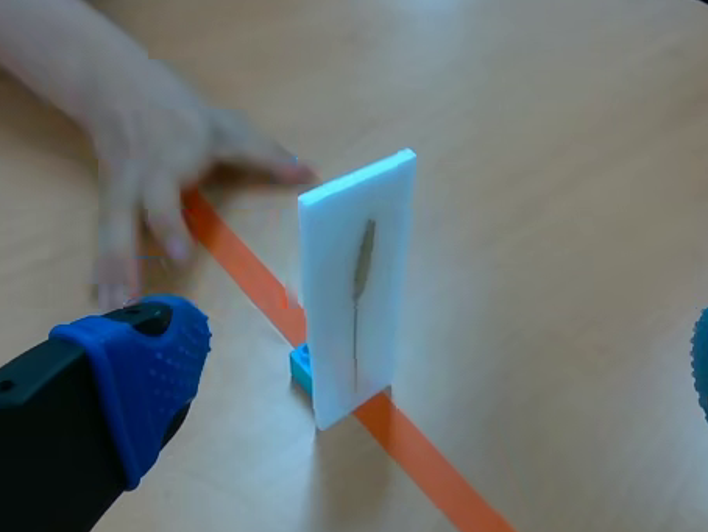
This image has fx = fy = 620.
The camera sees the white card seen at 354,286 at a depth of twenty-four centimetres.
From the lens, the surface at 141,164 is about thirty-seven centimetres away.
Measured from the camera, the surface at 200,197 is forty-one centimetres away.
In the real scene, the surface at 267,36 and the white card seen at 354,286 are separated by thirty-seven centimetres, point to point.
